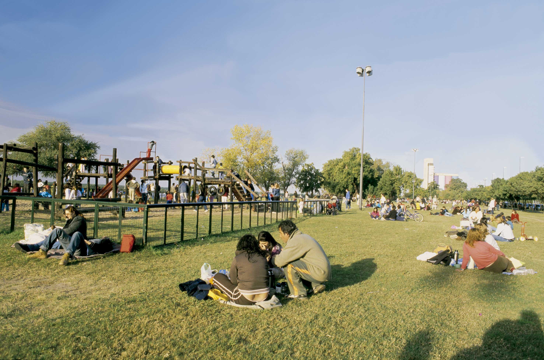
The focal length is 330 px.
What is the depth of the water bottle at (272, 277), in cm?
576.6
